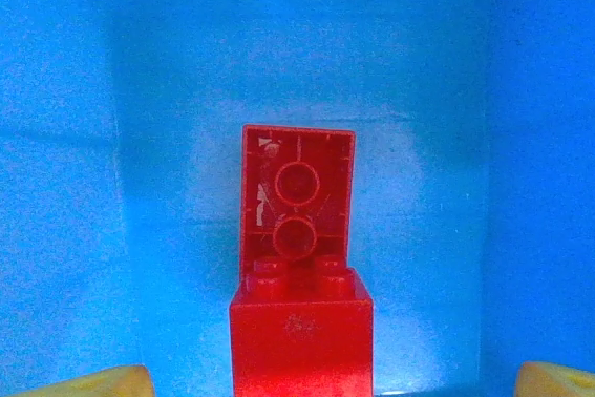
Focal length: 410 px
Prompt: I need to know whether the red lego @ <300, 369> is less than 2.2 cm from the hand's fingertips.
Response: yes

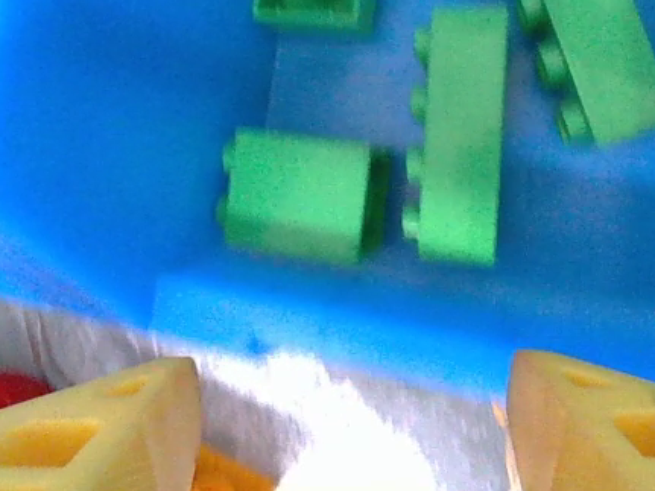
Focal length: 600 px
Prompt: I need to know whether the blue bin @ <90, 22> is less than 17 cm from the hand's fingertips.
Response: yes

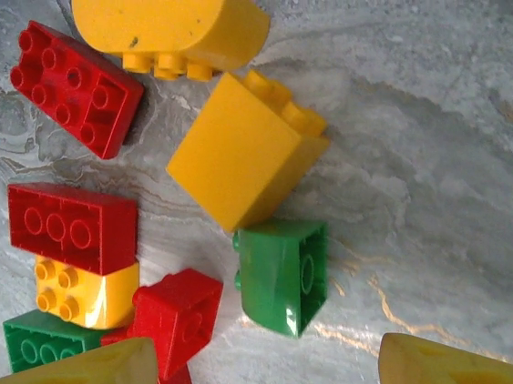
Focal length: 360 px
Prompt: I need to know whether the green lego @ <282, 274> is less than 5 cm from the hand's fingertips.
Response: yes

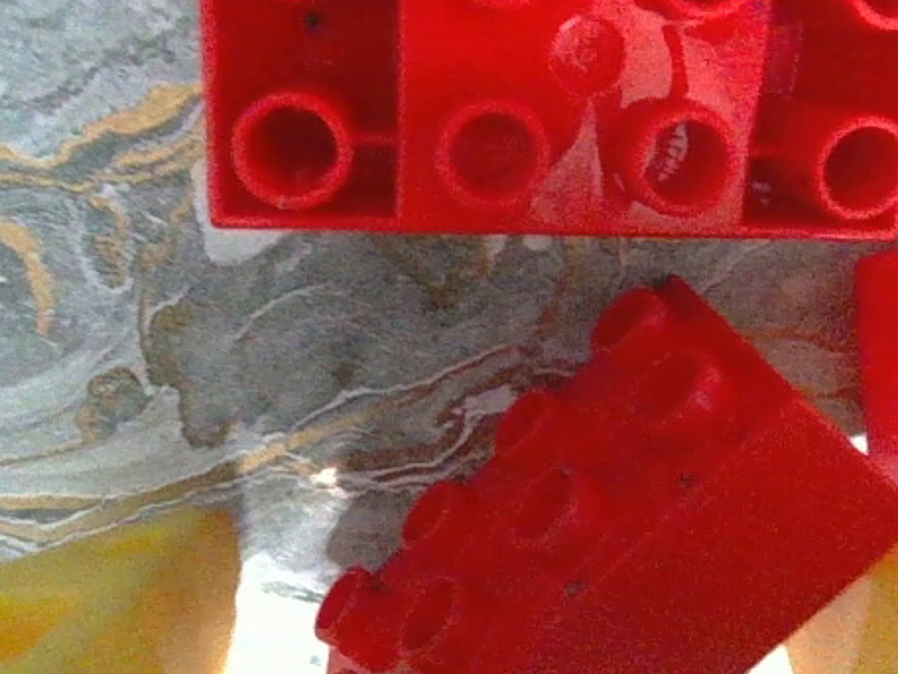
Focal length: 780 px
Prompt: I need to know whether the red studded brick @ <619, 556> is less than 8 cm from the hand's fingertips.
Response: yes

